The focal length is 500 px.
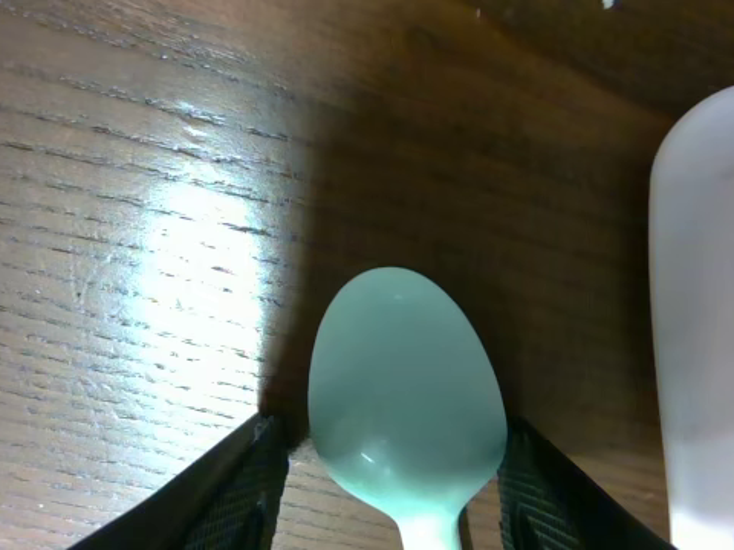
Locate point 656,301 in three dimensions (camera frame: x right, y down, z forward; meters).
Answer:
(0.045, 0.004, 0.075)

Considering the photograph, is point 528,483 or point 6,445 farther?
point 6,445

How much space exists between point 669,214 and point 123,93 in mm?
78

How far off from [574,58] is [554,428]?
6.6 cm

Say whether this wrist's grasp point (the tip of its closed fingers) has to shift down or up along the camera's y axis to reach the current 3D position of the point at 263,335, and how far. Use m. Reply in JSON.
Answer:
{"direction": "up", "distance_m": 0.024}

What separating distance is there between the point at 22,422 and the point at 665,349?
4.68 inches

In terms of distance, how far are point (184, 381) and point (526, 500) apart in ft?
0.210

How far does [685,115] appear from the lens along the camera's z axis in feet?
0.212

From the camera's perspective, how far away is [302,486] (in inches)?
4.08

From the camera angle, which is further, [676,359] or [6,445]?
[6,445]

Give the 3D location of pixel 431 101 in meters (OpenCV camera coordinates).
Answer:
(0.009, -0.024, 0.067)

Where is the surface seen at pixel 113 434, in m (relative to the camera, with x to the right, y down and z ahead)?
(-0.050, 0.031, 0.099)

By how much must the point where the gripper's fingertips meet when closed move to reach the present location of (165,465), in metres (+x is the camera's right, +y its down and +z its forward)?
(-0.044, 0.005, 0.008)

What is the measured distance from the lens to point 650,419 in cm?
9.1

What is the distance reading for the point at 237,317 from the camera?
8.5cm

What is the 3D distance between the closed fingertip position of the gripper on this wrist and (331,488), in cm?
1.7

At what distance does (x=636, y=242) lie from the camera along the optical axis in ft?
0.246

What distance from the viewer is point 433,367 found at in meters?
0.078

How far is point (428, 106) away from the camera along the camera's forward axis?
0.221 ft

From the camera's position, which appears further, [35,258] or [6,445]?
[6,445]

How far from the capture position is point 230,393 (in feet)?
0.305

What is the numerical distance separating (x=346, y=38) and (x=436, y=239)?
3.1cm

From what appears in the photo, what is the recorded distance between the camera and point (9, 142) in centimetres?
7.3

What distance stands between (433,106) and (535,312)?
3.8 cm

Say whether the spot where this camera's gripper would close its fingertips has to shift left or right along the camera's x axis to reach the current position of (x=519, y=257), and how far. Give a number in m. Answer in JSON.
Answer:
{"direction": "right", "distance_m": 0.021}
